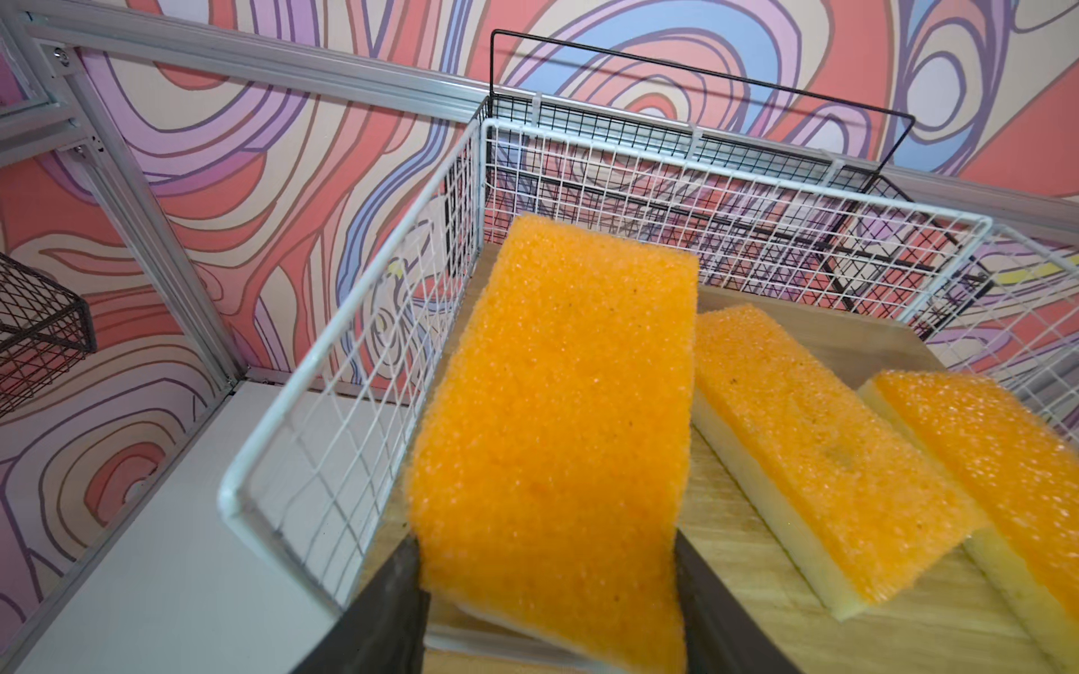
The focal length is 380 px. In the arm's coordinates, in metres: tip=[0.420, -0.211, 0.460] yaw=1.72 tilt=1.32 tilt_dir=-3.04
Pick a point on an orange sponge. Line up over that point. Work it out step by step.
Orange sponge: at (553, 409)
Spot straight below the gripper: (540, 549)
Gap right in the image ≈ -0.002 m
Gap up in the image ≈ 0.019 m
Image right, in the arm's axes = (cos(yaw), sin(yaw)) = (cos(1.72), sin(1.72)) = (-0.149, 0.989)
Image up, in the arm's axes = (-sin(yaw), cos(yaw)) = (-0.989, -0.149)
Move = gap right × image right + gap up × image up = -0.002 × (-0.149, 0.989) + 0.019 × (-0.989, -0.149) = (-0.018, -0.005) m
Target = tip + move = (0.420, -0.211) + (-0.018, -0.005) = (0.402, -0.216) m
Length of the move = √((-0.018)² + (-0.005)²) = 0.019 m
Lined up already (within 0.02 m)? 0.019 < 0.02, so yes
